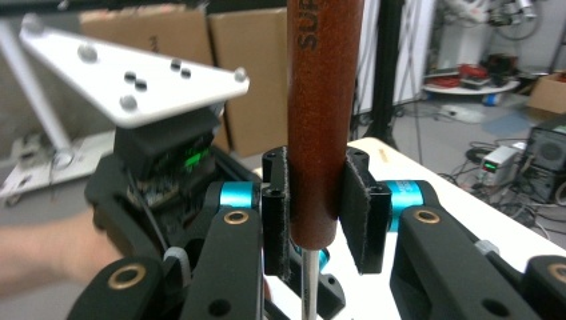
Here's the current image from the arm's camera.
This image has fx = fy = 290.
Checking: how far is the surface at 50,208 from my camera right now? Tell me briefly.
It's about 170.5 centimeters away.

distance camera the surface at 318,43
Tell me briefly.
The depth is 7.1 centimeters.

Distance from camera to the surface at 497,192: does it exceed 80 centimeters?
yep

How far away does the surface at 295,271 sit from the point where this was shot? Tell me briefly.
Roughly 14.6 centimeters from the viewpoint.

